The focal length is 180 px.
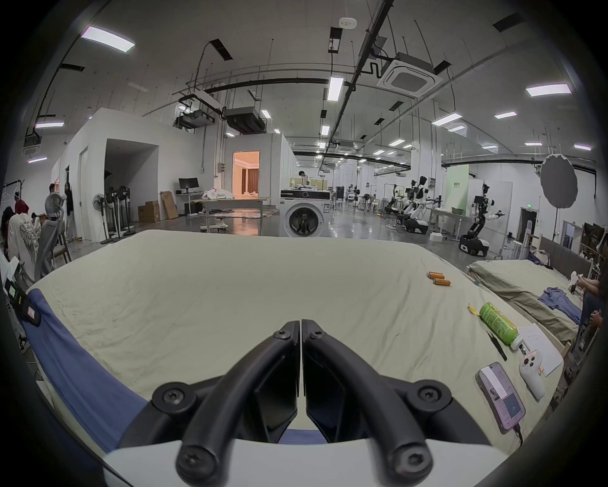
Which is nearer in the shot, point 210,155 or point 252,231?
point 252,231

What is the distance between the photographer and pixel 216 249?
785 millimetres

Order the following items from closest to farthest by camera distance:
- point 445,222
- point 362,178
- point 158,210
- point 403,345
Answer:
point 403,345, point 158,210, point 445,222, point 362,178

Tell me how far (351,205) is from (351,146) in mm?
2807

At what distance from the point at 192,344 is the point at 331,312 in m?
0.32

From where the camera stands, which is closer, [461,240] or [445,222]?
[461,240]

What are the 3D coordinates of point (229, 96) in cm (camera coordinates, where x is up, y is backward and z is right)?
(549.9, -484.6, -280.9)

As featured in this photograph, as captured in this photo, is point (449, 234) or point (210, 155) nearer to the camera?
point (449, 234)

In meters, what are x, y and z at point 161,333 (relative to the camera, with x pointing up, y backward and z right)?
(-0.190, -0.273, -0.304)

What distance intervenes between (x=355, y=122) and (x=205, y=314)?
954.3 centimetres

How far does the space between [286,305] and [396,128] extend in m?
9.43

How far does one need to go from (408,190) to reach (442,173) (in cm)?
217.4

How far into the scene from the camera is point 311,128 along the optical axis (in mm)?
7627

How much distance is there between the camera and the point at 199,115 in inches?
164.87

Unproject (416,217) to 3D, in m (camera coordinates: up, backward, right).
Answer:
(0.733, -4.294, 3.087)

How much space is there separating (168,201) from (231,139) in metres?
3.54

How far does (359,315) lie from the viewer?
1.301ft

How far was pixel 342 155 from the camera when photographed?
722.2 centimetres

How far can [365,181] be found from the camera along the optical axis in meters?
7.33

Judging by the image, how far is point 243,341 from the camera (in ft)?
1.00

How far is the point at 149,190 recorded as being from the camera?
158.07 inches

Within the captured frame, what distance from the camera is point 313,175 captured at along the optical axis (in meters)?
7.74

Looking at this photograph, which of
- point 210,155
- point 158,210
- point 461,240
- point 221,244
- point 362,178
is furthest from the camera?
point 362,178
